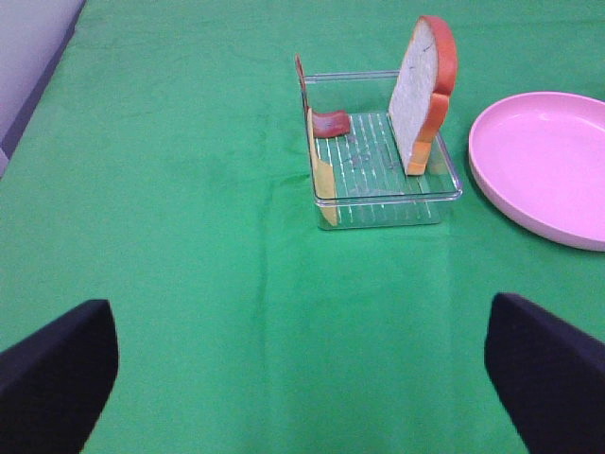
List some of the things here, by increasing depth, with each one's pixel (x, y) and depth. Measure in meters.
1. wire dish rack: [359, 179]; 0.487 m
2. pink plate: [539, 157]; 0.499 m
3. red object: [337, 123]; 0.528 m

